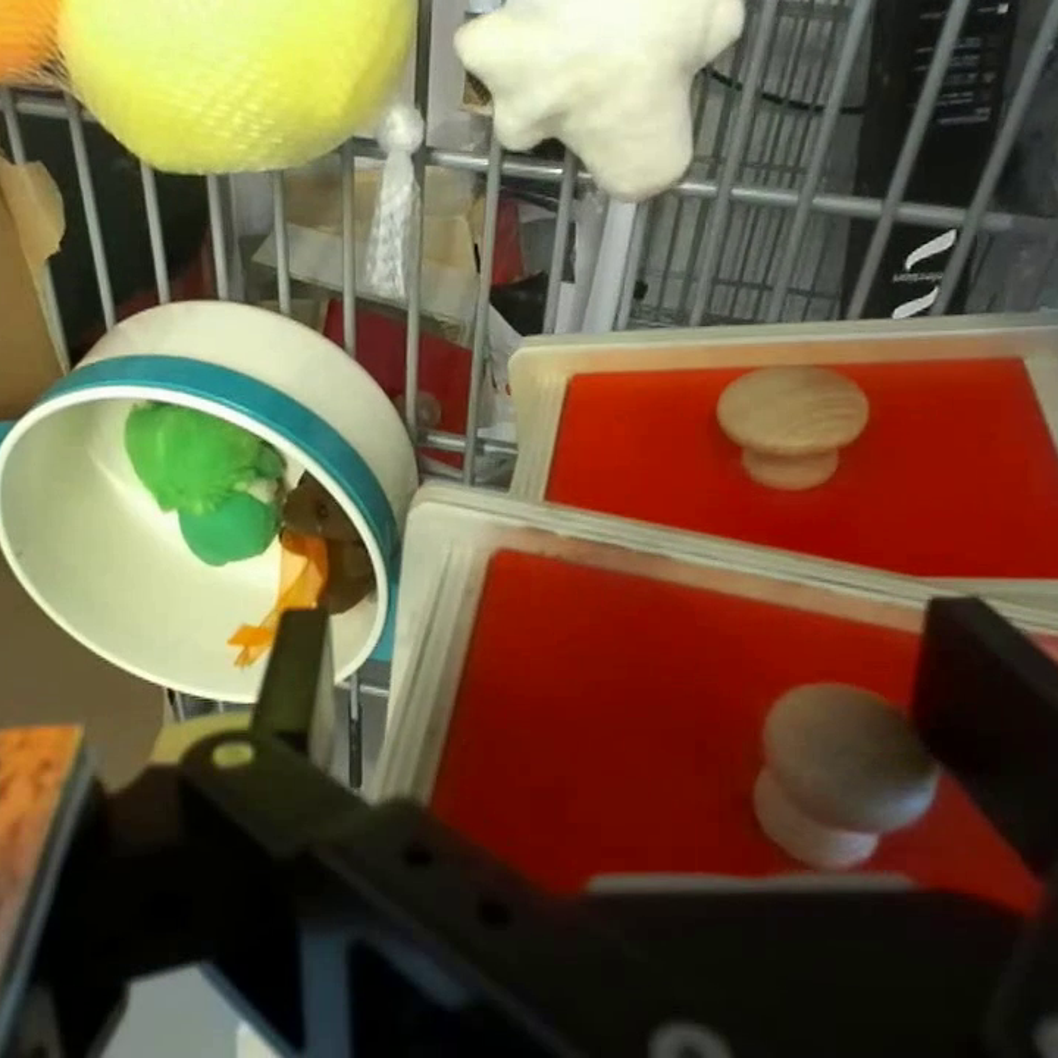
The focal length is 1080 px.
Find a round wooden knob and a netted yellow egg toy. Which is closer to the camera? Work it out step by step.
Round wooden knob: at (792, 409), depth ≈ 25.4 cm
Netted yellow egg toy: at (231, 85), depth ≈ 23.0 cm
Compare the depths: 23.0 < 25.4
Closer: netted yellow egg toy
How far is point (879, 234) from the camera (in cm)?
27.7
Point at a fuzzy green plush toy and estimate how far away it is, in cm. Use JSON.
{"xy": [210, 468], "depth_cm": 33.7}
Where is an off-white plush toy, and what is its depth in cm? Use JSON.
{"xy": [589, 63], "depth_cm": 23.3}
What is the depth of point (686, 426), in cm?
28.4
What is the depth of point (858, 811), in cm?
15.1
